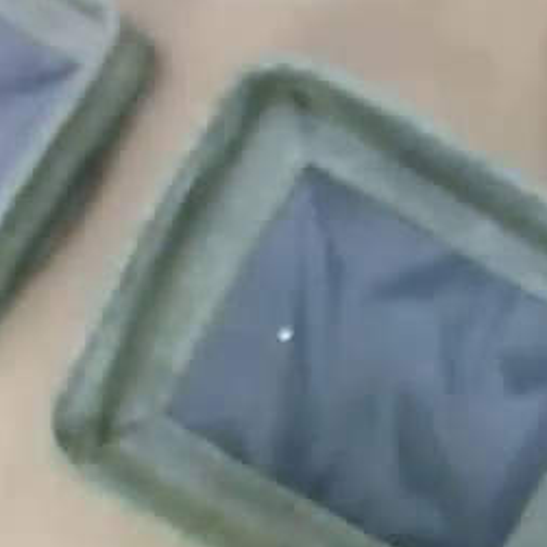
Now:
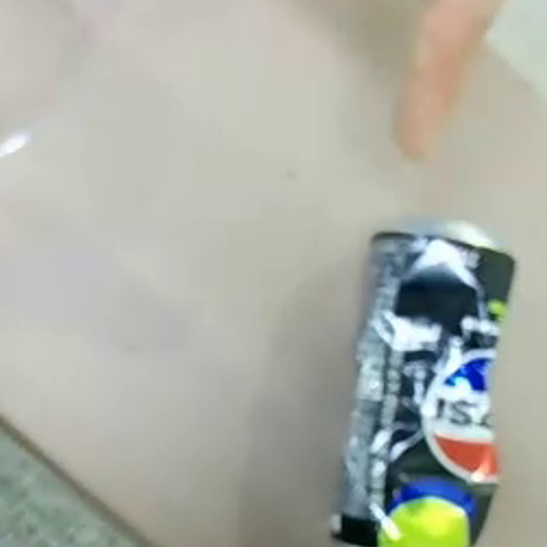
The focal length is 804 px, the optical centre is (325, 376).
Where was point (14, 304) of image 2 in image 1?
[373, 62]
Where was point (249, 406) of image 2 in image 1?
[535, 104]
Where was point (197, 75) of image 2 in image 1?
out of view
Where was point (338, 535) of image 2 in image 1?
out of view
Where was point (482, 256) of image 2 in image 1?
out of view
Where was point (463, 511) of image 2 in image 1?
out of view
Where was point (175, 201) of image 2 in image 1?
out of view
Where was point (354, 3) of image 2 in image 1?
out of view
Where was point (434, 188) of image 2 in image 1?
out of view
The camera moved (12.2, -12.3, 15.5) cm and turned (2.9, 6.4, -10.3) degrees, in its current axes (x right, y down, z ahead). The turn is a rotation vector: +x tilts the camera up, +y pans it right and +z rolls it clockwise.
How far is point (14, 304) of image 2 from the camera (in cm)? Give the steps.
Same point in image 1: (373, 62)
Lens distortion: too large to triangulate
Estimated depth ≈ 27.9 cm
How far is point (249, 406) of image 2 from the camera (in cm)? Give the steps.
Same point in image 1: (535, 104)
Lens distortion: too large to triangulate
Estimated depth ≈ 29.1 cm
